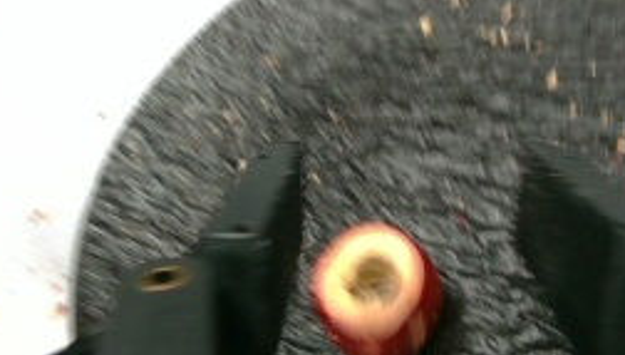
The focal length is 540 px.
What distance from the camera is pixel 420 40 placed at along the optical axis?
0.182 metres

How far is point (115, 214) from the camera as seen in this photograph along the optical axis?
0.194 meters

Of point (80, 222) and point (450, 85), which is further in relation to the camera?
point (80, 222)

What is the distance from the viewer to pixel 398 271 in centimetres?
12.4

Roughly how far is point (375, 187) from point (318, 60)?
2.44 inches

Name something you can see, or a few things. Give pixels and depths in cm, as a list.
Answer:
- plate (589, 35): 14.7 cm

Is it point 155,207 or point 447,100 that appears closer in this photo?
point 447,100

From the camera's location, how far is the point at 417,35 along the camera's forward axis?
18.3 centimetres

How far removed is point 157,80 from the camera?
22.1 centimetres

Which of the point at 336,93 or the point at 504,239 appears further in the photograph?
the point at 336,93

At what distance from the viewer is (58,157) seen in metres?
0.271

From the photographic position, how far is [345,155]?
0.174 meters

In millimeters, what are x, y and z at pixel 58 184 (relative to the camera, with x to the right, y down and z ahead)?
(-114, 3, 258)

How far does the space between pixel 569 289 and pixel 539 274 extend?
0.037 feet

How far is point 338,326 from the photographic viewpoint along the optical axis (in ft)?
0.408

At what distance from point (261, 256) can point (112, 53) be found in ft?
0.861

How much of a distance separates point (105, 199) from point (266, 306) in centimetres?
14.2

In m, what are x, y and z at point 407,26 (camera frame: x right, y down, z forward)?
(0.034, -0.054, 0.188)
